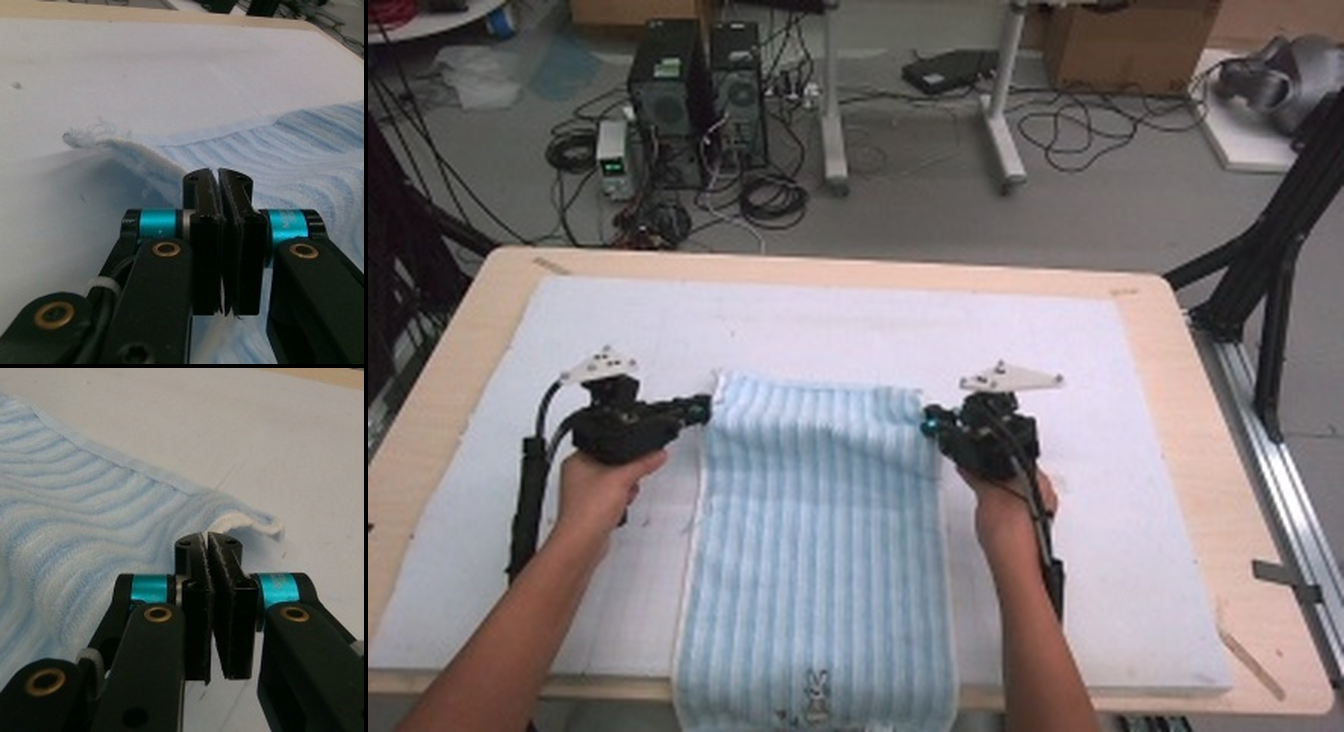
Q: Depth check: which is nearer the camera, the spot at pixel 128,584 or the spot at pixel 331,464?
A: spot at pixel 128,584
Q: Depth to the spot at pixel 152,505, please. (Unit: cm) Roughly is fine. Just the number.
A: 21
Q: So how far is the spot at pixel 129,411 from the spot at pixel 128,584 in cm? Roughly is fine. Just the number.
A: 24
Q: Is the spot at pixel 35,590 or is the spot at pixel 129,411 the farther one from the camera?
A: spot at pixel 129,411
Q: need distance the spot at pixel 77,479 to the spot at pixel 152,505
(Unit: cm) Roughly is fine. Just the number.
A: 6
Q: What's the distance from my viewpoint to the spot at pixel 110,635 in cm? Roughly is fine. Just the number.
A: 7
